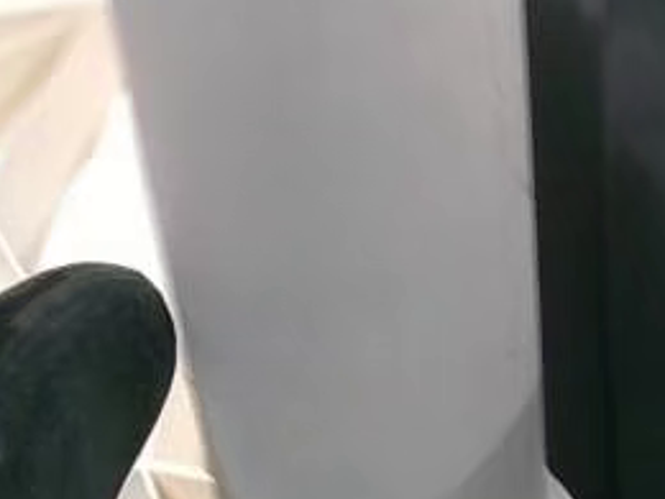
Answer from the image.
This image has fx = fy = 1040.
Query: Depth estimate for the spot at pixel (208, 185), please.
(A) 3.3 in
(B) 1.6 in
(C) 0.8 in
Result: (A)
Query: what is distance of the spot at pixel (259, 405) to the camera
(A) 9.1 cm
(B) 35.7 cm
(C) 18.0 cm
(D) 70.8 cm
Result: (A)
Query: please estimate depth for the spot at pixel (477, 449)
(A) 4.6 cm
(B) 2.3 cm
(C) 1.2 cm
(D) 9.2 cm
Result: (D)
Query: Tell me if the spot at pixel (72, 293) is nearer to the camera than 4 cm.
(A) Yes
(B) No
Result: (B)
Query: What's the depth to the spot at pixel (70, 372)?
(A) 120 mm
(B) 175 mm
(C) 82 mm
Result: (C)
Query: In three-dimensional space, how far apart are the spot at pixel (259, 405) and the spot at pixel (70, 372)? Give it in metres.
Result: 0.017 m
